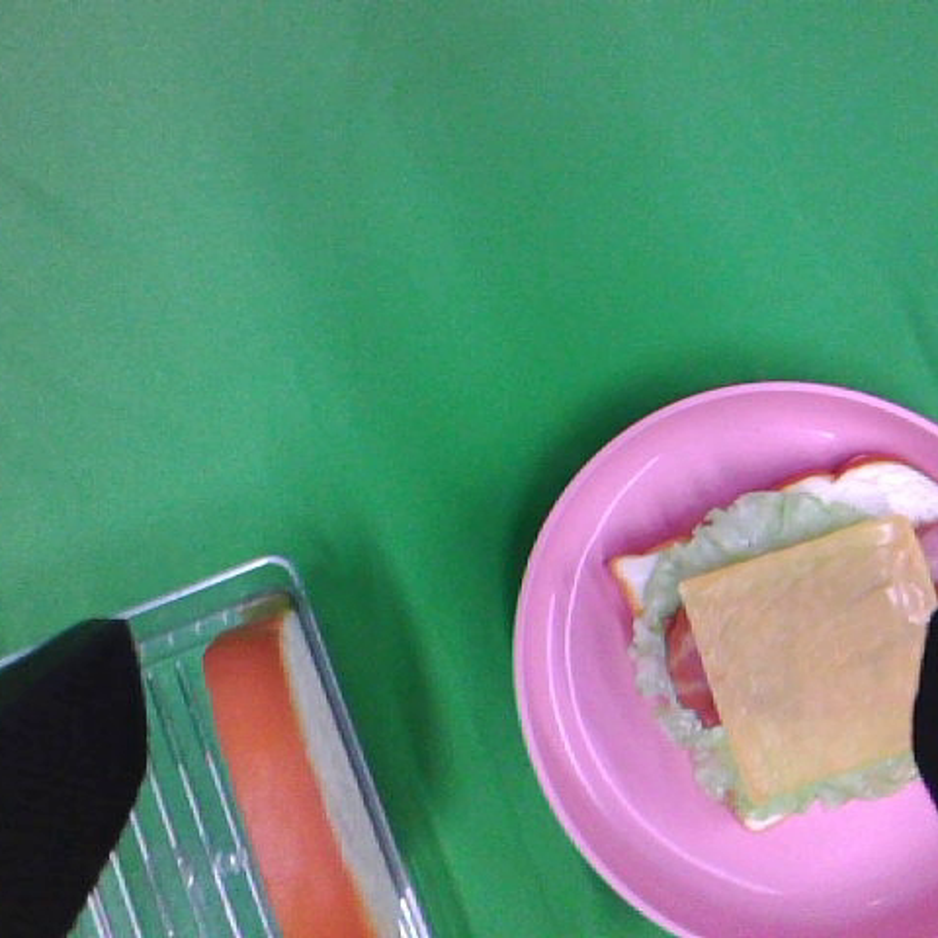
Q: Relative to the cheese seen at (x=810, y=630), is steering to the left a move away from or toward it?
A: away from
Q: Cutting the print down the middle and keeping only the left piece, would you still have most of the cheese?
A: no
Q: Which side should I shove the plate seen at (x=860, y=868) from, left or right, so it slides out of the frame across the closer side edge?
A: left
